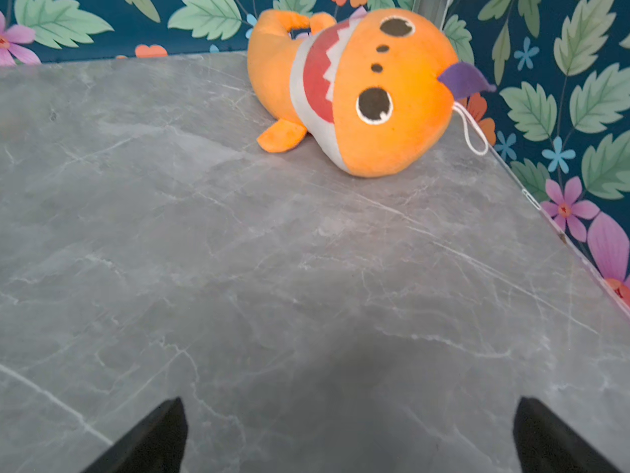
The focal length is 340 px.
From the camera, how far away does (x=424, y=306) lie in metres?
0.219

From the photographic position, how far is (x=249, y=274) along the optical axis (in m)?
0.229

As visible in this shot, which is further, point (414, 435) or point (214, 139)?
point (214, 139)

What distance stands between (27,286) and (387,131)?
0.242 metres

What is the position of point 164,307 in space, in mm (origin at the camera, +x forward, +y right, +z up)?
(213, -90, -40)

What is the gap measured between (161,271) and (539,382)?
0.242 metres

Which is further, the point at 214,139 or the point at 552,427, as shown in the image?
the point at 214,139

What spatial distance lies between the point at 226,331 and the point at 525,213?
0.246 meters

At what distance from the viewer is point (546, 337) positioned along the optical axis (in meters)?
0.210

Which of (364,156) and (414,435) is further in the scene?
(364,156)

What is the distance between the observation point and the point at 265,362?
0.196 metres

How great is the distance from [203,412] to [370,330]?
101 millimetres

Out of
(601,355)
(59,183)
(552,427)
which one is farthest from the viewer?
(59,183)

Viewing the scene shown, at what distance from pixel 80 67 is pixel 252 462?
380mm

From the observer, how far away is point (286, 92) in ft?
0.897

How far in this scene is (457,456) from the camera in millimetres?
172

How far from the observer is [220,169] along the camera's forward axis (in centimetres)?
28.3

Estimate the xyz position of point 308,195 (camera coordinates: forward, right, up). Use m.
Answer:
(0.271, -0.004, 0.031)

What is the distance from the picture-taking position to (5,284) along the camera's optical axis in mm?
218

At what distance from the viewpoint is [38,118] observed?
30.6 centimetres

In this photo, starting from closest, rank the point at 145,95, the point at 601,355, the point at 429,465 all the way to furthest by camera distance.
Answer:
the point at 429,465 → the point at 601,355 → the point at 145,95

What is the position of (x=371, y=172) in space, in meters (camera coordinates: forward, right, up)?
(0.251, 0.044, 0.046)

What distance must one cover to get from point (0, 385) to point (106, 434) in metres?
0.062
